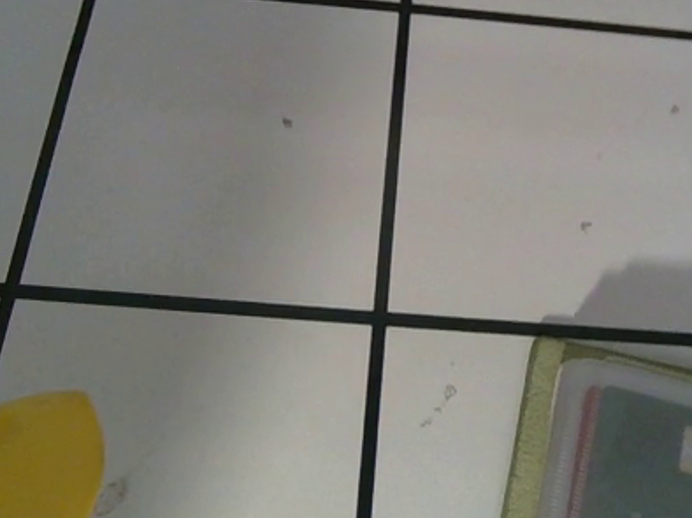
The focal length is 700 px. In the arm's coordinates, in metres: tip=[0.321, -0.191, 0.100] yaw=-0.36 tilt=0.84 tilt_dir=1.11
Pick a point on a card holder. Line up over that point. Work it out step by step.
Card holder: pixel (524, 489)
Spot straight below the gripper: (397, 438)
Offset right in the picture ≈ 0.033 m
Offset up in the picture ≈ -0.012 m
Picture right, in the arm's axes = (cos(yaw), sin(yaw)) = (cos(-0.36), sin(-0.36)) = (0.936, -0.352)
Picture up, in the arm's axes = (-sin(yaw), cos(yaw)) = (0.352, 0.936)
Move = offset right × picture right + offset up × picture up = 0.033 × (0.936, -0.352) + (-0.012) × (0.352, 0.936) = (0.027, -0.023) m
Target = tip + move = (0.321, -0.191) + (0.027, -0.023) = (0.348, -0.214) m
Length of the move = √(0.027² + (-0.023)²) = 0.035 m
Lined up before the move (within 0.02 m)? 0.035 ≥ 0.02, so no
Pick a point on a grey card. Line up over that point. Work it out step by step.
Grey card: pixel (663, 511)
Spot straight below the gripper: (397, 438)
Offset right in the picture ≈ 0.069 m
Offset up in the picture ≈ -0.018 m
Picture right, in the arm's axes = (cos(yaw), sin(yaw)) = (cos(-0.36), sin(-0.36)) = (0.936, -0.352)
Picture up, in the arm's axes = (-sin(yaw), cos(yaw)) = (0.352, 0.936)
Move = offset right × picture right + offset up × picture up = 0.069 × (0.936, -0.352) + (-0.018) × (0.352, 0.936) = (0.058, -0.041) m
Target = tip + move = (0.321, -0.191) + (0.058, -0.041) = (0.379, -0.232) m
Length of the move = √(0.058² + (-0.041)²) = 0.071 m
Lined up before the move (within 0.02 m)? 0.071 ≥ 0.02, so no
